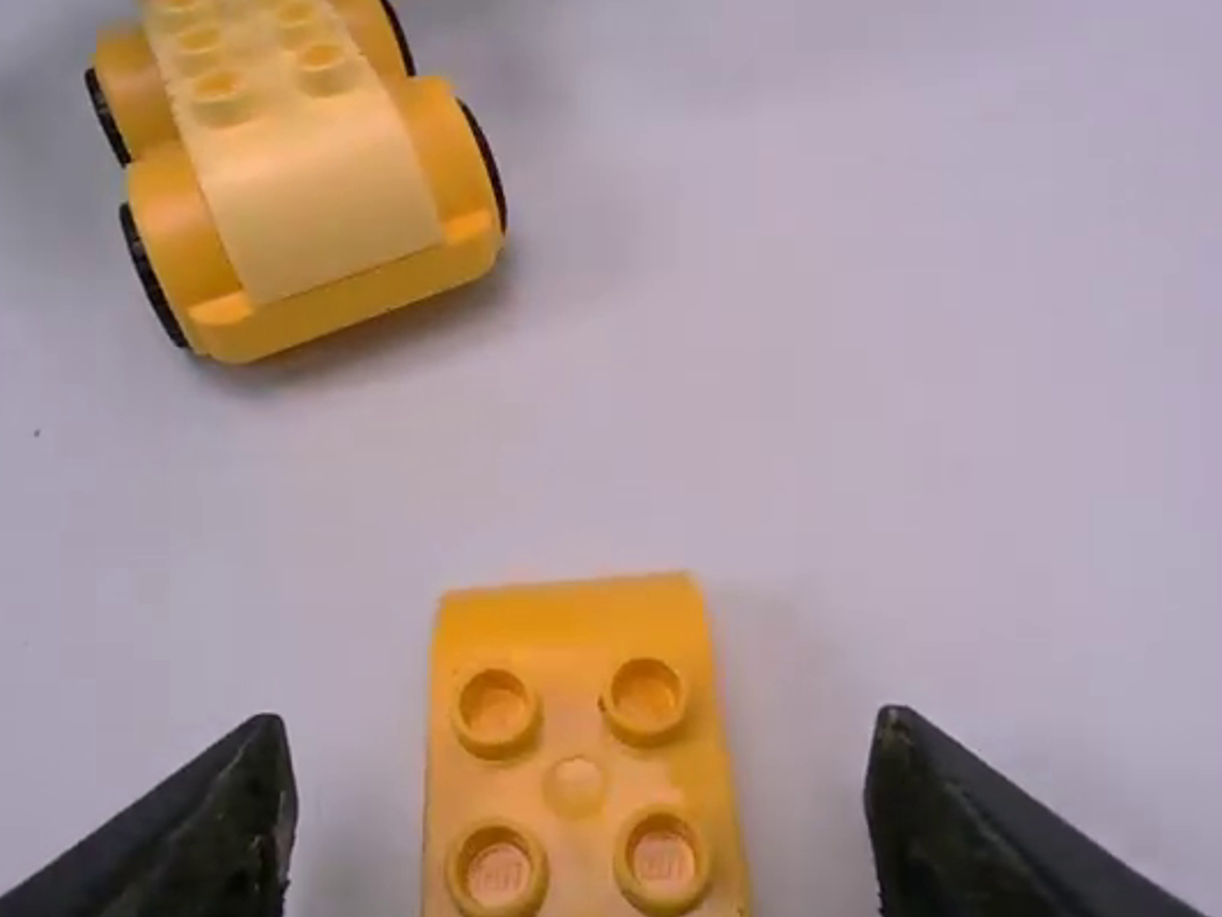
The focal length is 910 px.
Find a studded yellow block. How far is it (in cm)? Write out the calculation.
Position in the image: (582, 851)
Endpoints: (428, 773), (729, 773)
Size in pixels = 729 - 428 = 301 px
True size ≈ 3.2 cm
Distance from the camera = focal length · true size / size in pixels = 910 · 3.2 / 301 = 9.7 cm
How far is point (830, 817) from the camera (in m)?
0.111
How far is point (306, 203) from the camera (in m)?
0.138
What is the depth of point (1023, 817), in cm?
6.8
